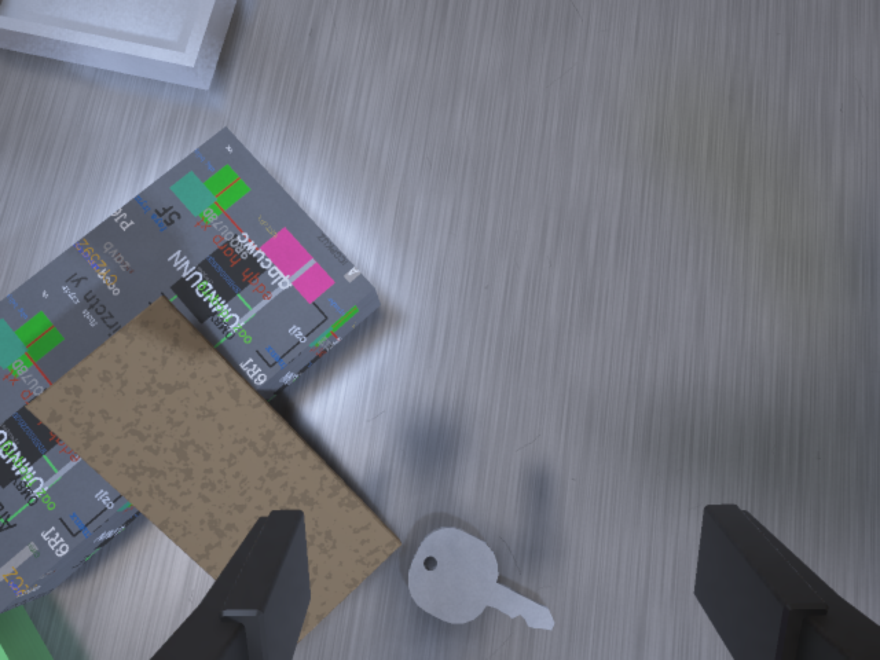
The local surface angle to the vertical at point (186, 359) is 70 deg.
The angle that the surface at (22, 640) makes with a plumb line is 0 deg.
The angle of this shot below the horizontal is 79 deg.
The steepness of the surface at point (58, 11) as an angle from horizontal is 0 deg.
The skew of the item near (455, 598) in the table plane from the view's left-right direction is 26 deg.
